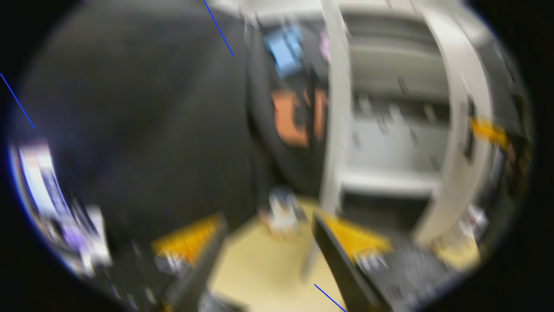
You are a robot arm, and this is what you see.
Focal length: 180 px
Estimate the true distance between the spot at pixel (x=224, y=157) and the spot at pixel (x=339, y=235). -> around 80.7 cm
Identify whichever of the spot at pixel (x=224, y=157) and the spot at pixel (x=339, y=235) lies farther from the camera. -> the spot at pixel (x=224, y=157)
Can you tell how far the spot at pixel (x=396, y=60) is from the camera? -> around 38.2 cm
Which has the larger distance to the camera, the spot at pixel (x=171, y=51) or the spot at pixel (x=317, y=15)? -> the spot at pixel (x=317, y=15)
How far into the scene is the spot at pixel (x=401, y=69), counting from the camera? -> around 44.1 cm
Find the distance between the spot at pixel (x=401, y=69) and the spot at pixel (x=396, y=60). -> around 9.6 cm
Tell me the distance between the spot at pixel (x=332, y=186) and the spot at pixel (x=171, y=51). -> around 83.2 cm
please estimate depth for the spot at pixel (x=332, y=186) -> around 20.6 cm
